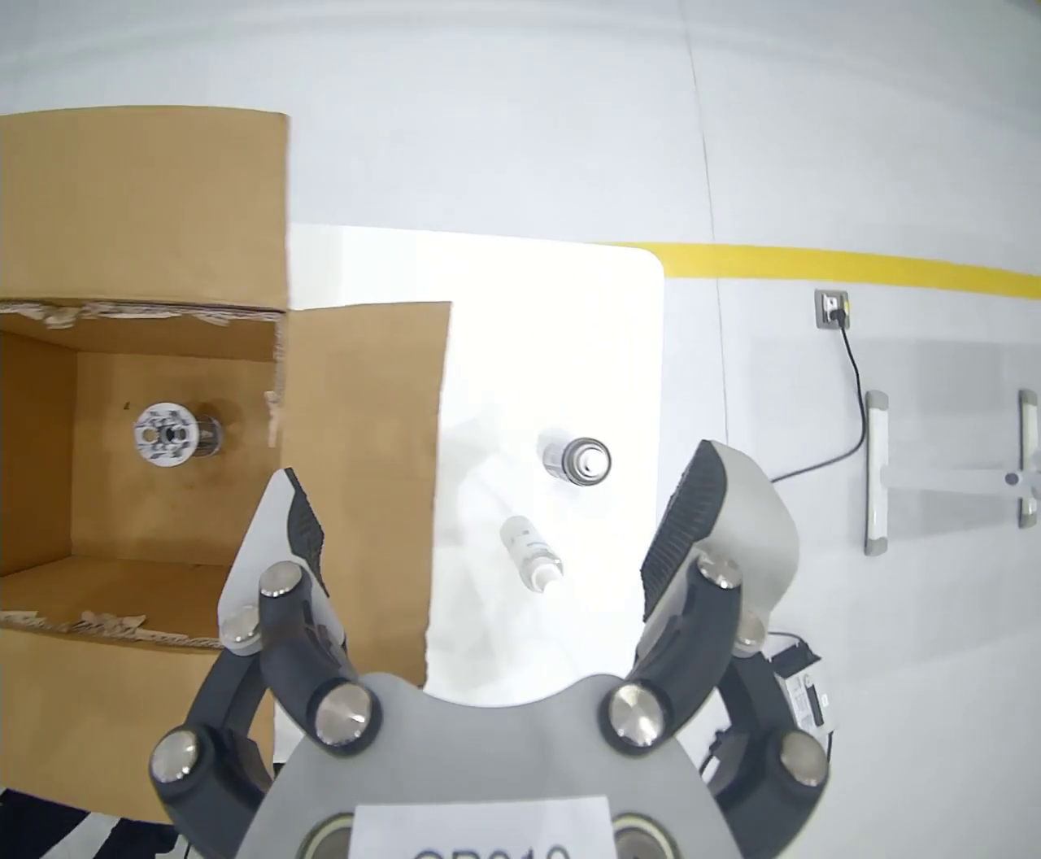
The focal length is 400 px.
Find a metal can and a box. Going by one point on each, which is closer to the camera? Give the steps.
Metal can: pixel (580, 460), depth ≈ 34.8 cm
Box: pixel (142, 224), depth ≈ 23.3 cm
Compare the depths: 23.3 < 34.8
Closer to the camera: box
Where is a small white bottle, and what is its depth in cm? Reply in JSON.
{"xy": [540, 568], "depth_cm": 33.3}
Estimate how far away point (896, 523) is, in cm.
111.5
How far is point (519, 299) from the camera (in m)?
0.44
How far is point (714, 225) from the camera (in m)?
1.10
